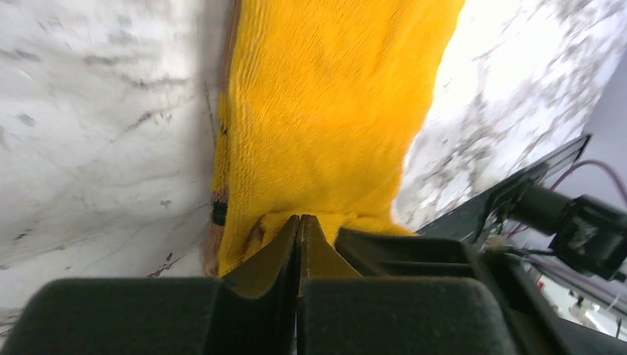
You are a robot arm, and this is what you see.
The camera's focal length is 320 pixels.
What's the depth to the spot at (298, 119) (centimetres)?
13.5 centimetres.
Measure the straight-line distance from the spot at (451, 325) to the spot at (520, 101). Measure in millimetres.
370 millimetres.
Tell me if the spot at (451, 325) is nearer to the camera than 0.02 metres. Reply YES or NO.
NO.
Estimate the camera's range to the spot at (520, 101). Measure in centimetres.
32.8 centimetres.
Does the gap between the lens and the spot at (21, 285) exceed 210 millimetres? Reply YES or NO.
NO.
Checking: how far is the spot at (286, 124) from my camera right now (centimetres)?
13.3 centimetres.
